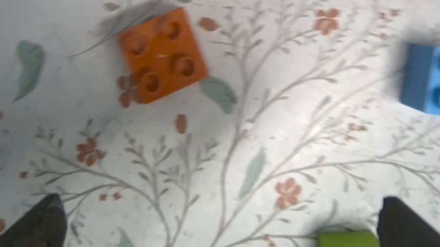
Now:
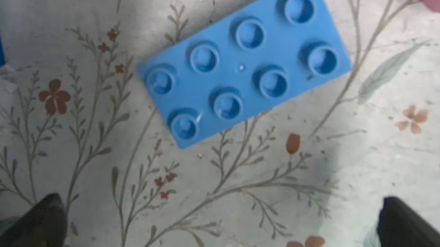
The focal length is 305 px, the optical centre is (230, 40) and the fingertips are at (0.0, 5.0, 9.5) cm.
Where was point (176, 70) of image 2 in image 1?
out of view
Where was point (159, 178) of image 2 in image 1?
[352, 124]
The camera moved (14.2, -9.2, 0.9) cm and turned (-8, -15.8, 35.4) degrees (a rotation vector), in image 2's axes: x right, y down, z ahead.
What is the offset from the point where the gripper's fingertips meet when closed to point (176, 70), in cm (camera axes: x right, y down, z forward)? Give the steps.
Same point in image 1: out of view, so can't triangulate
Estimated depth: about 9.9 cm
Right of the camera = (x - centre x) * depth / focal length = (176 - 230) * 9.9 / 305 = -1.8 cm
Down from the camera = (y - centre y) * depth / focal length = (70 - 40) * 9.9 / 305 = 1.0 cm
Offset = (right, down, depth) - fingertips = (-1.8, 1.0, 9.9) - (0.0, 5.0, 9.5) = (-1.8, -4.0, 0.4) cm
Would closing now pinch that exact spot? no
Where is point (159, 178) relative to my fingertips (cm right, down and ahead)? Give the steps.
Same point in image 1: (352, 124)
Lens distortion: small
Corrected for the turn = (352, 124) rotated by (8, 15.8, -35.4) degrees = (477, -35)
Disparity in x = 477 - 159 = 318 px
Pixels from centre = 477 - 230 = 247 px
Depth = (focal length * move right - pixels from centre * move ahead) / disparity = (305 * 14.2 - 247 * 0.9) / 318 = (4331 - 222.3) / 318 = 4108.7 / 318 = 12.9 cm
Right of the camera: about -3.0 cm
Down from the camera: about 5.5 cm
Offset = (right, down, depth) - fingertips = (-3.0, 5.5, 12.9) - (0.0, 5.0, 9.5) = (-3.0, 0.5, 3.4) cm
Would closing now pinch that exact spot? no
